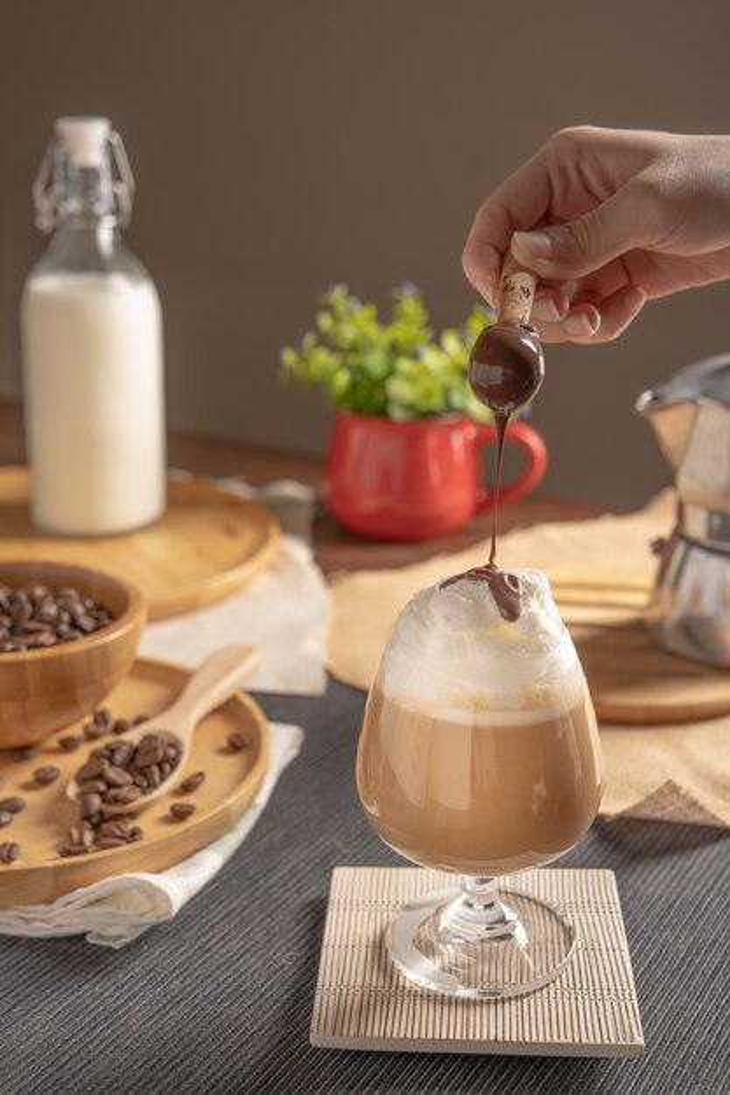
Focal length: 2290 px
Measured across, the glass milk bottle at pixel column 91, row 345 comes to 76 mm.
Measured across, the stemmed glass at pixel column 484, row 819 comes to 80 mm.
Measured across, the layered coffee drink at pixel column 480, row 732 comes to 83 mm.
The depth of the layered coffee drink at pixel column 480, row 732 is 818 mm.
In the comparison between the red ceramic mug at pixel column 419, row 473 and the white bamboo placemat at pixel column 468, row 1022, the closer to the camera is the white bamboo placemat.
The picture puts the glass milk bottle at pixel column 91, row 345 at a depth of 1261 mm.
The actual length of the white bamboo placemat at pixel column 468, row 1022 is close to 114 mm.
